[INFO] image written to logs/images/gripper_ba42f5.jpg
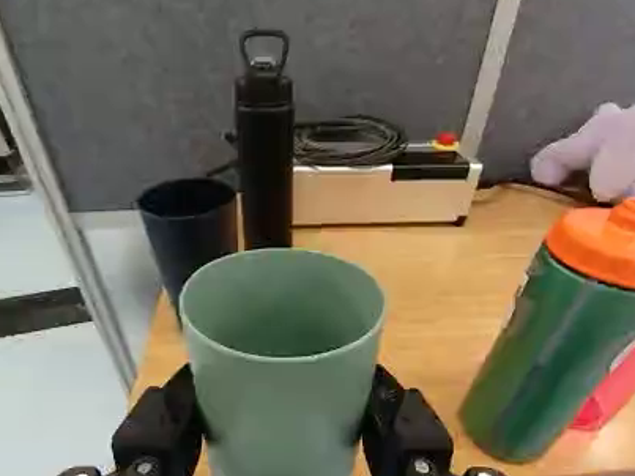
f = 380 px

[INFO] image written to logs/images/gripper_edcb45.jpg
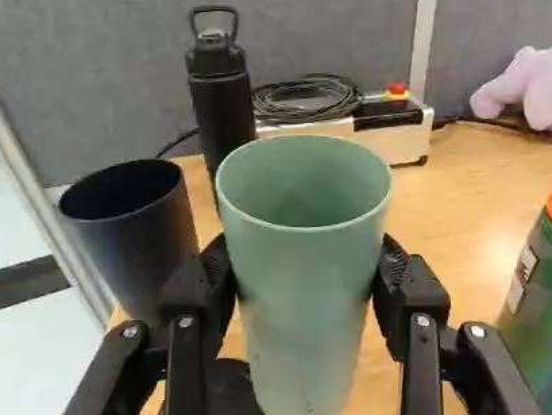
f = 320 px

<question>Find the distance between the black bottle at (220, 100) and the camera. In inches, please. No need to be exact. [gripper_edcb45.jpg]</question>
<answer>15</answer>
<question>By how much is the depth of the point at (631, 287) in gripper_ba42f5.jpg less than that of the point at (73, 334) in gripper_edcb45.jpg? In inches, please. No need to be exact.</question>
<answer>40</answer>
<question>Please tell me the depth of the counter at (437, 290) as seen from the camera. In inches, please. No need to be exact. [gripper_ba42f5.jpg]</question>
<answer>20</answer>
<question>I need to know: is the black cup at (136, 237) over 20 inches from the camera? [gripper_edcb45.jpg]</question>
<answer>No.</answer>
